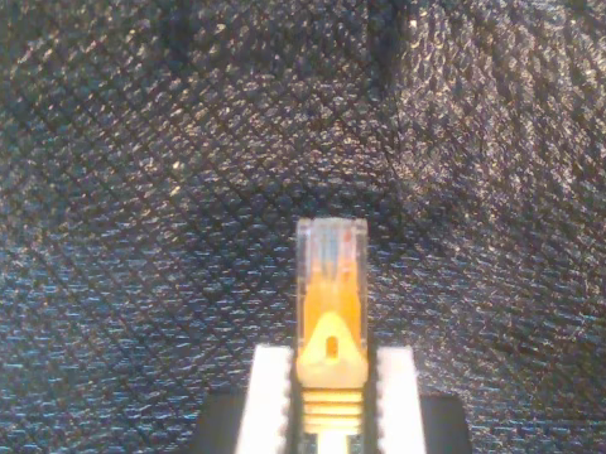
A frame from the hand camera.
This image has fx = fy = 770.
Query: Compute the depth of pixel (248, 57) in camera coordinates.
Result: 390 mm
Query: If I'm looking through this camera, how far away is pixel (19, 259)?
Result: 379 mm
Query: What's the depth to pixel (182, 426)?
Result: 367 mm
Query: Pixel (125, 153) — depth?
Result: 385 mm
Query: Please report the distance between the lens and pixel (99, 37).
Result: 392 mm
